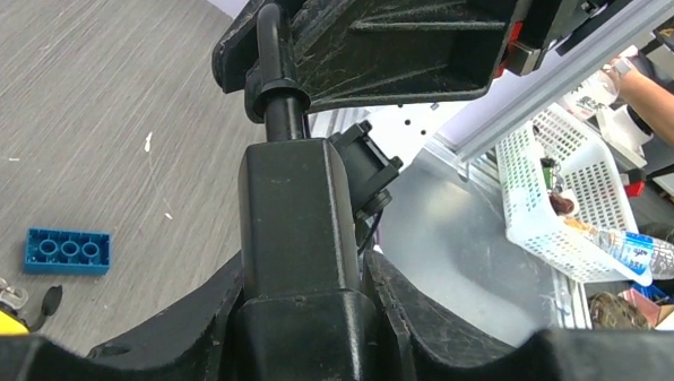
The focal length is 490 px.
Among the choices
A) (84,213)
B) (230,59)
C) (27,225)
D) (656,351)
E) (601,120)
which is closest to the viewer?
(656,351)

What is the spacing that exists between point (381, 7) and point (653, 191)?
13.702 ft

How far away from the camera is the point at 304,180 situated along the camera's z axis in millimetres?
94

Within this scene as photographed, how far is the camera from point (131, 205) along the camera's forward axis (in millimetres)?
469

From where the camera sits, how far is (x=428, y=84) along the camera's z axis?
0.520 ft

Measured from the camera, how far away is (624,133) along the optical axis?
49.11 inches

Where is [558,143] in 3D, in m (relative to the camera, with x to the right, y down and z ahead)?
(0.451, -0.097, 1.013)

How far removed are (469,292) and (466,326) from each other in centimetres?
64.1

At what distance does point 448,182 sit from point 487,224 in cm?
9.5

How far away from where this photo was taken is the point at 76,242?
40.9 cm

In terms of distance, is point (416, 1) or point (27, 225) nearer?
point (416, 1)

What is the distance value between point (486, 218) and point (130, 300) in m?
0.588

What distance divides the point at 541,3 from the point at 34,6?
0.560m

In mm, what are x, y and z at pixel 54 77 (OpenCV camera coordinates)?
(-292, -117, 492)

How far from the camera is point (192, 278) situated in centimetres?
46.6

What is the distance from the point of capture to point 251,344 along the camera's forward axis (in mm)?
79

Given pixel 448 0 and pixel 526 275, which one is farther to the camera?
pixel 526 275

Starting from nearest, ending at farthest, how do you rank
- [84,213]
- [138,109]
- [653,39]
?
[84,213], [138,109], [653,39]

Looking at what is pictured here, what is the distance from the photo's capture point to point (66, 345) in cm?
37.5

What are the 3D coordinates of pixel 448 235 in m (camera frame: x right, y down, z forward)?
(0.165, 0.068, 0.734)

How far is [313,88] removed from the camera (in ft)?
0.452

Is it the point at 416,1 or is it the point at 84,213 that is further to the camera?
the point at 84,213

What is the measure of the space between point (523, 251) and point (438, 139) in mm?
237
